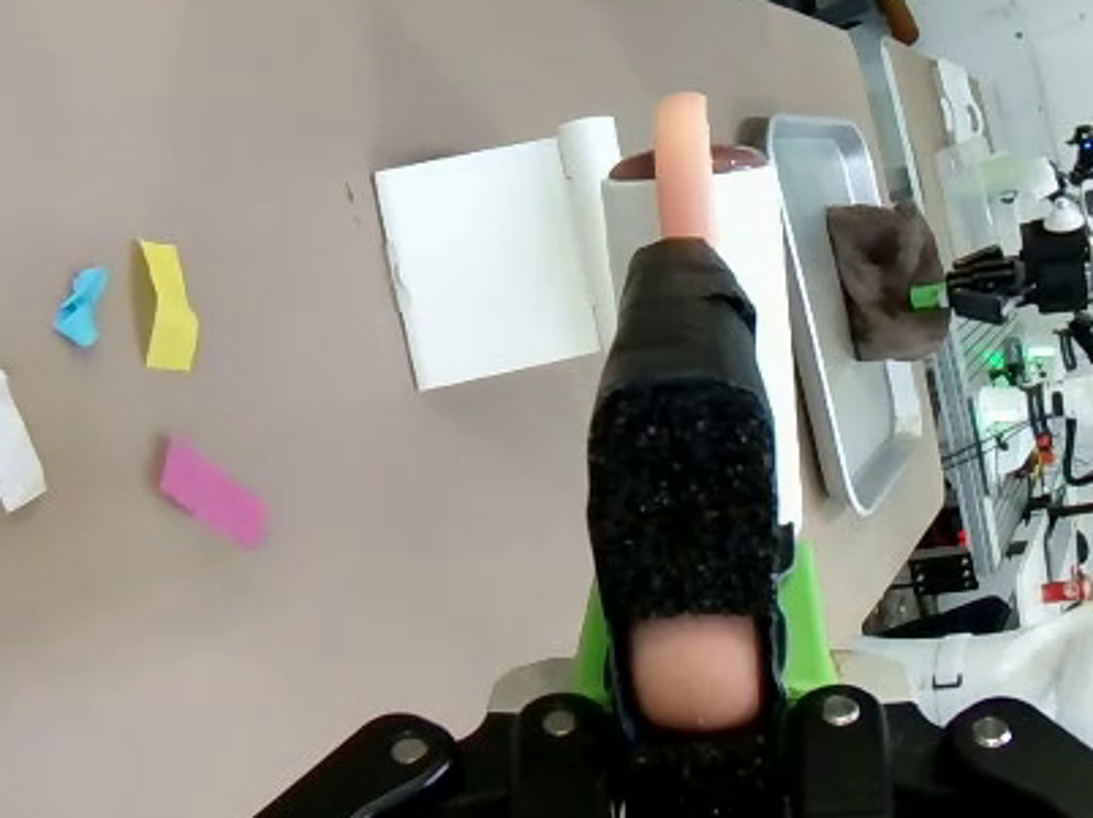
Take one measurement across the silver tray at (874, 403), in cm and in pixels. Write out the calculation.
Real size ≈ 36.6 cm
Edge pixels: (809, 117), (880, 505)
Size in the image = √((880 - 809)² + (505 - 117)²) = 394 px
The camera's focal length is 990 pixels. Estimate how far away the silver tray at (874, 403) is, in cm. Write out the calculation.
Distance = focal length · real size / size in the image = 990 · 36.6 / 394 = 92.0 cm
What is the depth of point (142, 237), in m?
0.332
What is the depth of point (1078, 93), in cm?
334.3
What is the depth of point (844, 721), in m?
0.094
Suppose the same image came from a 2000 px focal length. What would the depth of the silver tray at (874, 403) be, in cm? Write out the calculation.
Distance = focal length · real size / size in the image = 2000 · 36.6 / 394 = 185.8 cm
